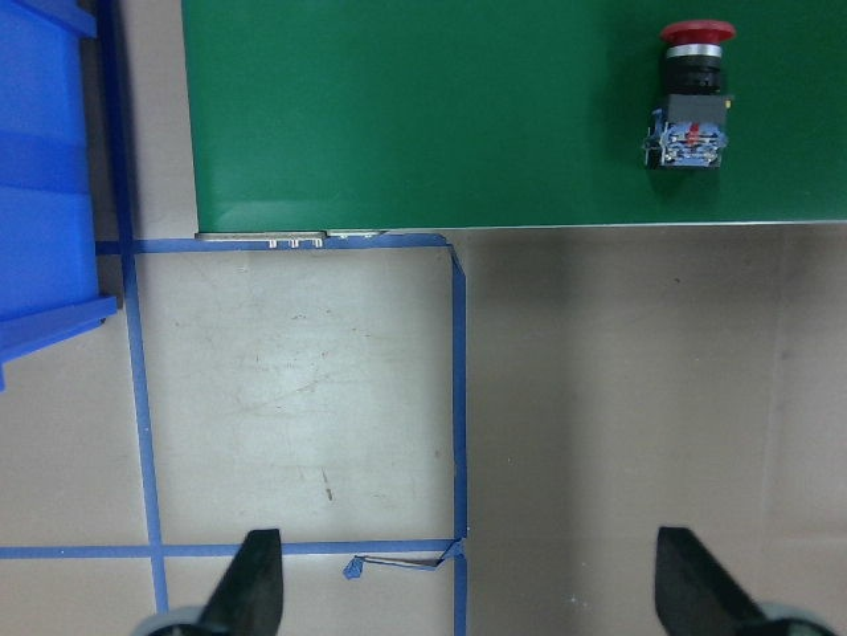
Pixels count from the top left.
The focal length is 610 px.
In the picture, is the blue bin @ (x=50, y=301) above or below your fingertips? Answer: above
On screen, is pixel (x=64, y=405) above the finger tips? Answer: yes
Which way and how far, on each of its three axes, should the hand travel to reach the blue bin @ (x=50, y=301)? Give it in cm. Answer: left: 25.1, up: 4.4 and forward: 23.0
